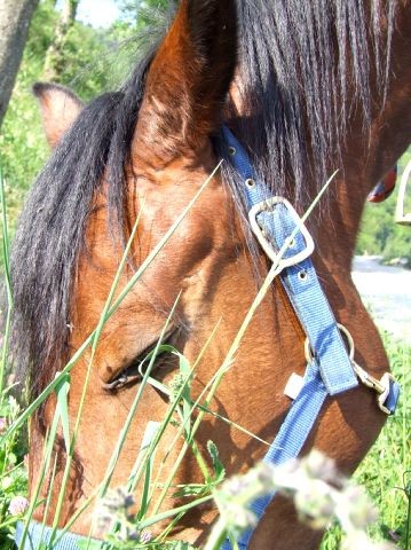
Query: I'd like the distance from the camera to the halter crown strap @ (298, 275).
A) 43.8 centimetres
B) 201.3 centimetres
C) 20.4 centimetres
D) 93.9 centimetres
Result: D
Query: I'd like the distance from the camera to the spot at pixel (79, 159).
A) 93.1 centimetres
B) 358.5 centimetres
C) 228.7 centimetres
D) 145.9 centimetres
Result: A
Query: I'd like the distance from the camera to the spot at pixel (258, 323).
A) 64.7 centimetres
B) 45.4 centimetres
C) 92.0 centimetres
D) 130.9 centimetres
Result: C
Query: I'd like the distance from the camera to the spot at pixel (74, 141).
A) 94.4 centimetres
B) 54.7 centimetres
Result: A
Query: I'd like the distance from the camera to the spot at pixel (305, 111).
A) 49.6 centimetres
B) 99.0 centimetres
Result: B
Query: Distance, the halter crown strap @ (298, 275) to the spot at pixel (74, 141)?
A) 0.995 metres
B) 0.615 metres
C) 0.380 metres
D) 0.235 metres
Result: D
